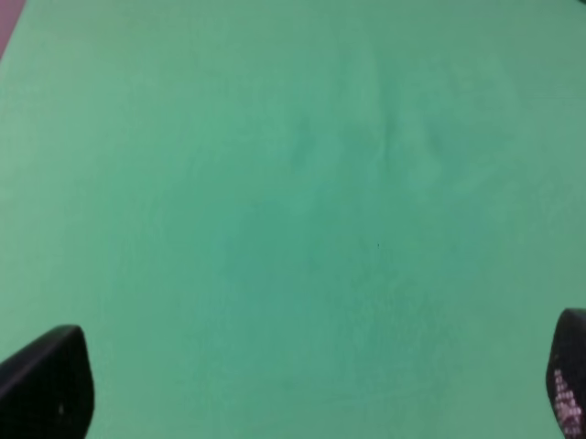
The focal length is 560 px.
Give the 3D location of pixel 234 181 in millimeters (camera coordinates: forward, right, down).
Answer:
(428, -44, -27)

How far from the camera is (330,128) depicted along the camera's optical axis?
456 millimetres

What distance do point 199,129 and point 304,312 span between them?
18.2 cm

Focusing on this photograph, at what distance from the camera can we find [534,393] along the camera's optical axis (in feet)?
1.084

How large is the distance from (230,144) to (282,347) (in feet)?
0.575

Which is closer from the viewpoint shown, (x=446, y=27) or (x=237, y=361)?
(x=237, y=361)

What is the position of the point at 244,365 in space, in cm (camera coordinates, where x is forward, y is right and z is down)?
(34.5, -3.0, 9.2)

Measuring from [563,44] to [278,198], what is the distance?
308 millimetres

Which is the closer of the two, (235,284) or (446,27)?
(235,284)

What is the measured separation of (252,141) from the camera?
44.9cm

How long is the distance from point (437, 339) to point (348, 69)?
25.3 centimetres

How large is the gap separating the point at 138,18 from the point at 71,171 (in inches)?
7.06

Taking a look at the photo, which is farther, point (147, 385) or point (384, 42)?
point (384, 42)

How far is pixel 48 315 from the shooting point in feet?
1.209

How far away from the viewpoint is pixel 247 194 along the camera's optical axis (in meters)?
0.421

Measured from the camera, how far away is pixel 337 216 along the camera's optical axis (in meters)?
0.409

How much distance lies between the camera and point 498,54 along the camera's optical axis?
503mm

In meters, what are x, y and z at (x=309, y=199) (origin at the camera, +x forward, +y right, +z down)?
(0.418, 0.013, -0.012)

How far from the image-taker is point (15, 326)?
365 mm

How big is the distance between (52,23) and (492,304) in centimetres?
45.1

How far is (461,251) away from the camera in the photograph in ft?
1.280
